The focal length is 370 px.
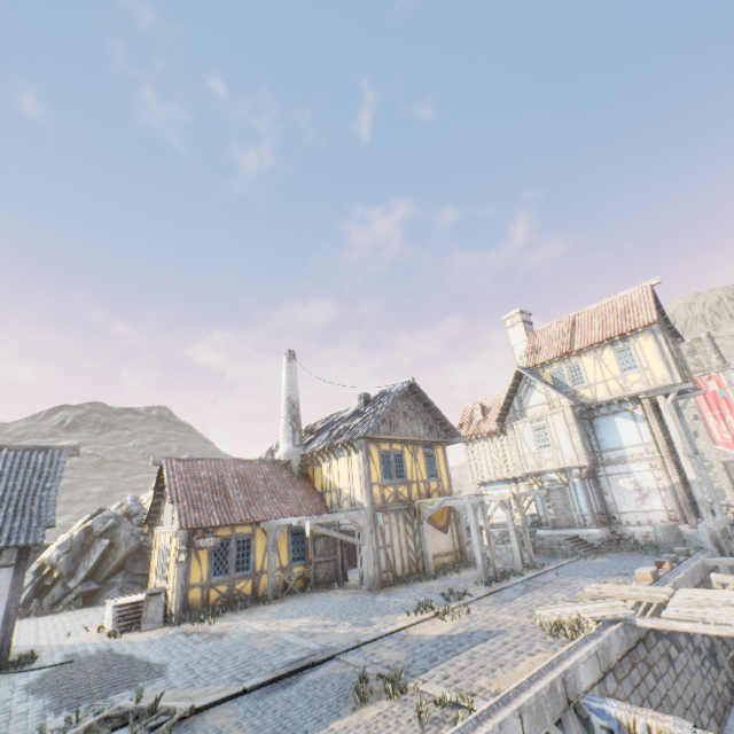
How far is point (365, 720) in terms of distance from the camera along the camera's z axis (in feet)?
18.3

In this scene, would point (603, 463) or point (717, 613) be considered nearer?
point (717, 613)

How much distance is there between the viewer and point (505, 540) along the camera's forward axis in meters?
23.3

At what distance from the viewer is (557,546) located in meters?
17.6

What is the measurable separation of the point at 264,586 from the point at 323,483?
4968 millimetres

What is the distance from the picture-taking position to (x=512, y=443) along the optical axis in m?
22.1

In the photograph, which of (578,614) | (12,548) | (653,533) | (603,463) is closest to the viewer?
(578,614)

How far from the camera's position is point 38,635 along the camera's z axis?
12.6 m

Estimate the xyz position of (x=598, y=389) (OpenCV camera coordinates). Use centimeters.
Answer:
(1211, 117, 1923)

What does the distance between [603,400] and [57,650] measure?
77.6 ft

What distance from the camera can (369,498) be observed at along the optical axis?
15.6 meters

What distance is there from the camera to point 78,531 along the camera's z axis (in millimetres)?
19156

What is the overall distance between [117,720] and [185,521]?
298 inches

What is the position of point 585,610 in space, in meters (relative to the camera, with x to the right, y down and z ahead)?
(5.22, 5.82, 8.77)

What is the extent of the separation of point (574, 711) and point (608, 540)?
14.3 metres

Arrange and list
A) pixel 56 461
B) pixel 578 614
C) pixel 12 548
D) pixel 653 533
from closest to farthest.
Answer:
pixel 578 614 < pixel 12 548 < pixel 56 461 < pixel 653 533

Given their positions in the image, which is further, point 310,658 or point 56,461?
point 56,461

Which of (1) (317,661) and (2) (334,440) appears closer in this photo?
(1) (317,661)

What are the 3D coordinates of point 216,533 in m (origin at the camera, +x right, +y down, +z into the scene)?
(-5.62, 6.21, 13.66)

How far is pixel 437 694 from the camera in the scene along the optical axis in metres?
6.04

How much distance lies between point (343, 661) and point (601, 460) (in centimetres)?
1701

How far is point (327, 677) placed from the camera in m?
7.20

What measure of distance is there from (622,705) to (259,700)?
5962 mm
